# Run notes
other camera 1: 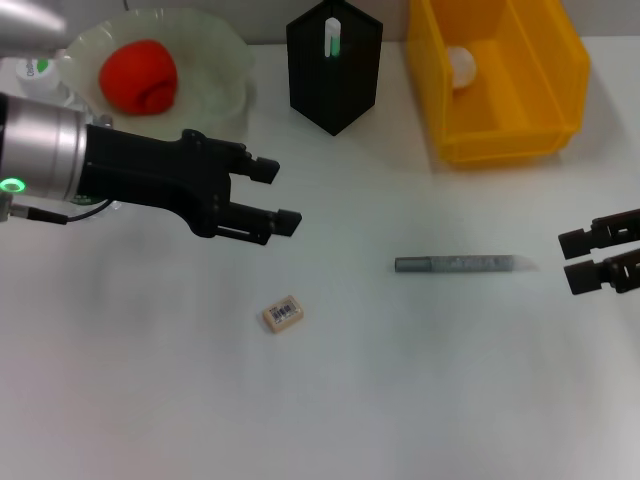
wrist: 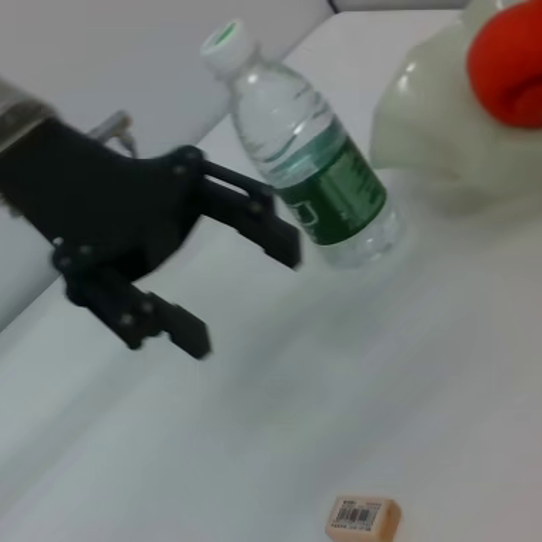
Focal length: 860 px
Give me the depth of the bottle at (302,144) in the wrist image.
~53.7 cm
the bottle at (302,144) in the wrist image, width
~6.0 cm
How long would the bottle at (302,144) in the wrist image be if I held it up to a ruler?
~17.8 cm
